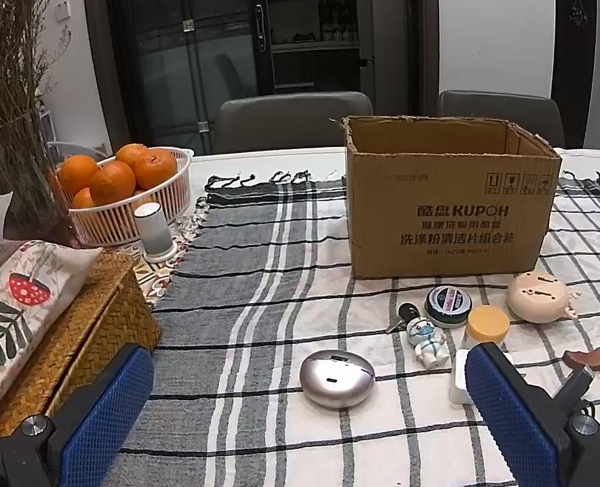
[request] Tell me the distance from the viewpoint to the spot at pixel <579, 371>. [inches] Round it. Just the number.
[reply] 10
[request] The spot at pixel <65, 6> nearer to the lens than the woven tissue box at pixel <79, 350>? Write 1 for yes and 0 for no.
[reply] 0
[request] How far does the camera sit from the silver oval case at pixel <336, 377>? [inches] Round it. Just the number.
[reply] 11
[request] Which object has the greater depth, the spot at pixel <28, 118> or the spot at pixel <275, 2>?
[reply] spot at pixel <275, 2>
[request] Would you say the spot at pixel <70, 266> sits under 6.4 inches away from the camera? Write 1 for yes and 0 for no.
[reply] 0
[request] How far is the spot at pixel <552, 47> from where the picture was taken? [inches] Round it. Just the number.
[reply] 50
